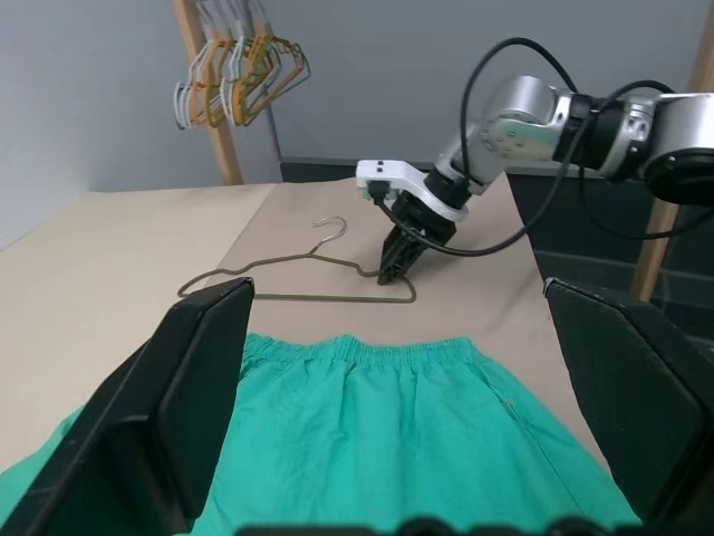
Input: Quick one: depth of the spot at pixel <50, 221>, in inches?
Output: 29.8
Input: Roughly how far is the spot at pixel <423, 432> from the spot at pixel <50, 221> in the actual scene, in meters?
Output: 0.768
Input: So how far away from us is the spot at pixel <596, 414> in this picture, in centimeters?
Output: 8.3
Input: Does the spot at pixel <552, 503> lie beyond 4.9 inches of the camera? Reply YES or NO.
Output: YES.
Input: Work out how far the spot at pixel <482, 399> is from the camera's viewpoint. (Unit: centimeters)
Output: 31.3
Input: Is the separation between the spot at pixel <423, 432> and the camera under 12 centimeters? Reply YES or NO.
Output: NO.
